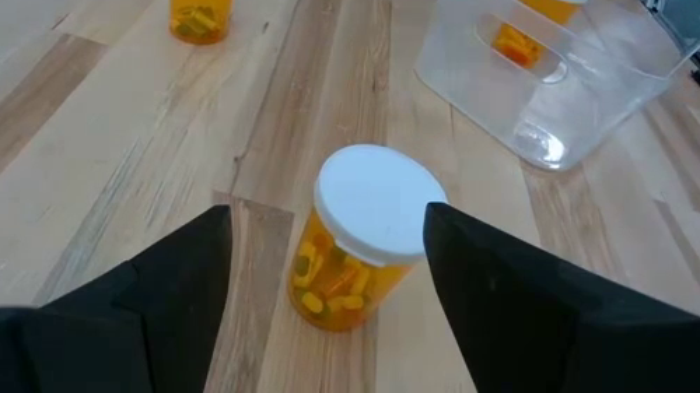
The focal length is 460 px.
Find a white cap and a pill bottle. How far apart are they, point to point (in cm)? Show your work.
White cap: pixel (377, 189), depth ≈ 15.5 cm
Pill bottle: pixel (361, 248), depth ≈ 14.2 cm
Gap across the image ≈ 1.9 cm
Depth gap = 15.5 - 14.2 = 1.3 cm
Total distance = √(gap across the image² + depth gap²) = √(1.9² + 1.3²) = 2.3 cm
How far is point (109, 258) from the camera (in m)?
0.189
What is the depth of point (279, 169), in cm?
24.3
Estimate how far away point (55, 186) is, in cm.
20.7
